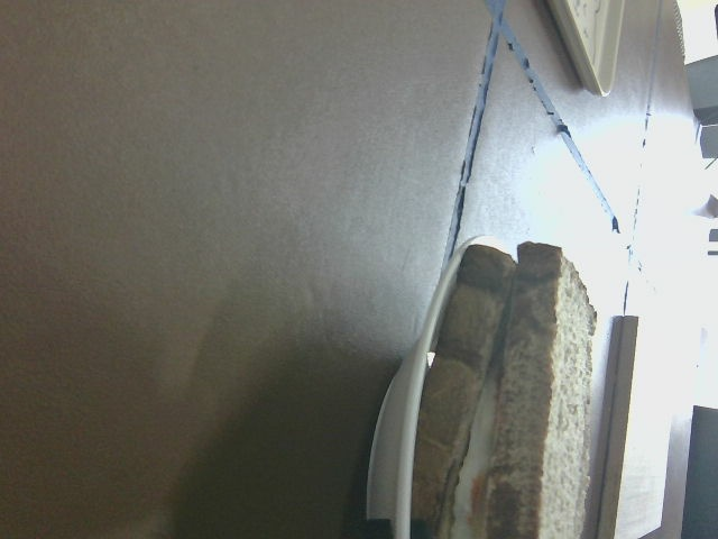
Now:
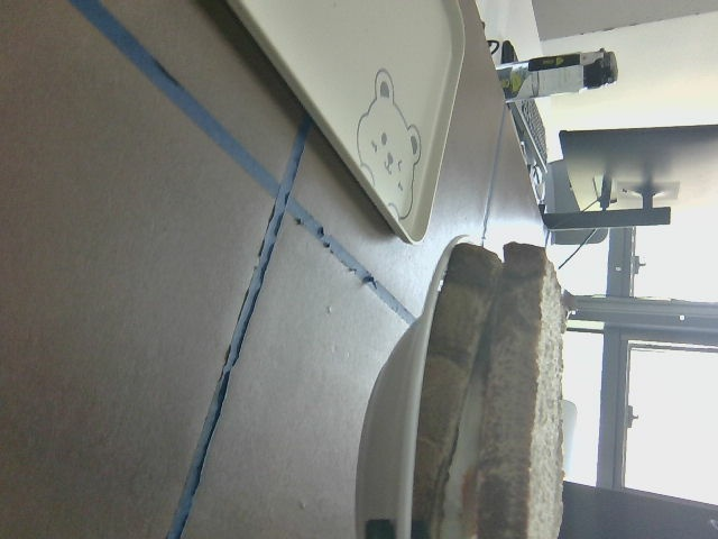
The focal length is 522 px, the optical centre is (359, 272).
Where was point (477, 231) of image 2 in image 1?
[643, 106]
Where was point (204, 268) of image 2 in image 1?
[445, 73]
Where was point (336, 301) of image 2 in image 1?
[538, 142]
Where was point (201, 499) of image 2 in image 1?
hidden
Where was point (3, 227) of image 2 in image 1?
out of view
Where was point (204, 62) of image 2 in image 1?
out of view
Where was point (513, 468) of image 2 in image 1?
moved
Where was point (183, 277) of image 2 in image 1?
[430, 77]
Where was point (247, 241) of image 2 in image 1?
[473, 55]
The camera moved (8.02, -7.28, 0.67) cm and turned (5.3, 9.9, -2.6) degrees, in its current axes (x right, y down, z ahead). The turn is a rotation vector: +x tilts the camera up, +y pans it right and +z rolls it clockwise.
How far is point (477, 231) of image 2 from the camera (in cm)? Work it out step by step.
Match in image 1: (643, 106)
Lens distortion: small
Without the rotation = (643, 106) rotated by (-5.3, -9.9, 2.6) degrees = (536, 178)
Shift in x = 536 - 477 = 59 px
Pixels from centre = 536 - 359 = 177 px
Depth = (focal length * move right - pixels from centre * move ahead) / shift = (522 * 8.02 - 177 * 0.67) / 59 = (4186.44 - 118.59) / 59 = 4067.85 / 59 = 68.9 cm
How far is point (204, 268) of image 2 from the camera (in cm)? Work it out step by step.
Match in image 1: (445, 73)
Lens distortion: small
Without the rotation = (445, 73) rotated by (-5.3, -9.9, 2.6) degrees = (360, 131)
Shift in x = 360 - 204 = 156 px
Pixels from centre = 360 - 359 = 1 px
Depth = (focal length * move right - pixels from centre * move ahead) / shift = (522 * 8.02 - 1 * 0.67) / 156 = (4186.44 - 0.67) / 156 = 4185.77 / 156 = 26.8 cm
